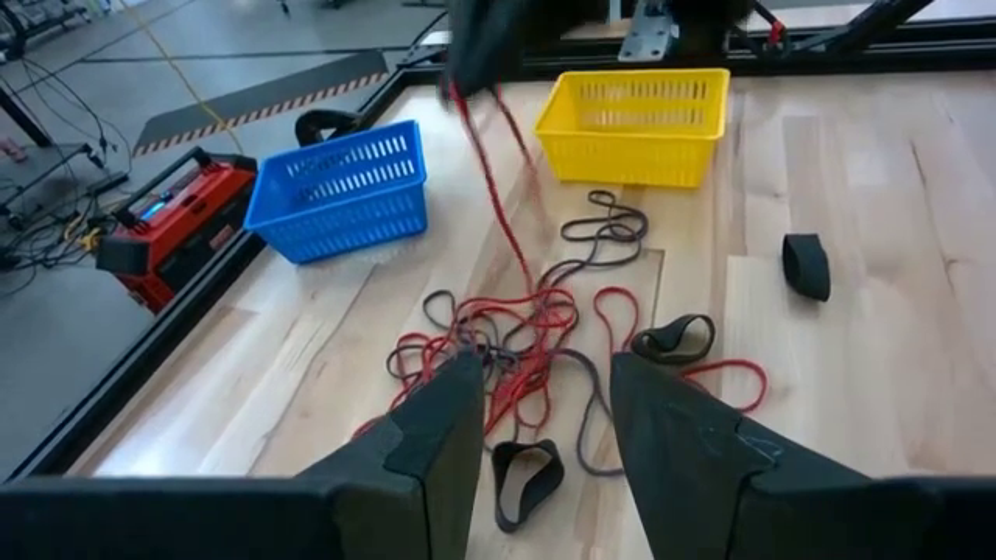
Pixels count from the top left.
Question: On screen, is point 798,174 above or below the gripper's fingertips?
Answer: above

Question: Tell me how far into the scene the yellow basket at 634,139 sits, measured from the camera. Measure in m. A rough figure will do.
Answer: about 0.40 m

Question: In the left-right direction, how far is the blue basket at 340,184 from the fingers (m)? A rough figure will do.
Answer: left 0.17 m

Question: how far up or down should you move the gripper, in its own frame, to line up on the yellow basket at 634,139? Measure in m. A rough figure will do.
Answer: up 0.03 m

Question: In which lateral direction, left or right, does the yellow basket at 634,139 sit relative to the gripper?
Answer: right

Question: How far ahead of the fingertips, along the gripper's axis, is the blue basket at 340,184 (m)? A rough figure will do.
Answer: about 0.41 m

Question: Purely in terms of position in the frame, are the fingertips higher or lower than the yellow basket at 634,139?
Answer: lower

